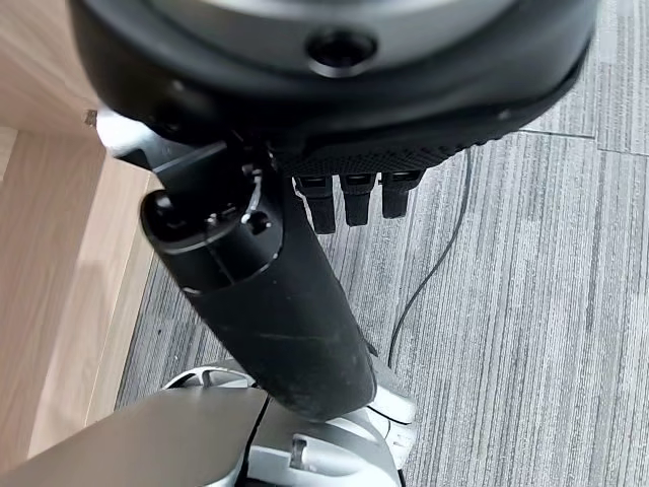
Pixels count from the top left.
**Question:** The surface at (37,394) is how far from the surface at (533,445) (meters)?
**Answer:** It's about 0.750 meters.

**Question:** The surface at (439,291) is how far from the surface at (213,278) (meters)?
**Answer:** It's about 0.456 meters.

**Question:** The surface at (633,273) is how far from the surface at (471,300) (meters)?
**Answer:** It's about 0.227 meters.

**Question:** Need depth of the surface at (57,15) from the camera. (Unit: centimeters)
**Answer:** Estimated at 26.8 centimeters.

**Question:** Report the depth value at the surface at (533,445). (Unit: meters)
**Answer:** I'd estimate 0.425 meters.

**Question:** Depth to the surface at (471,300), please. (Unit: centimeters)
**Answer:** About 46.1 centimeters.

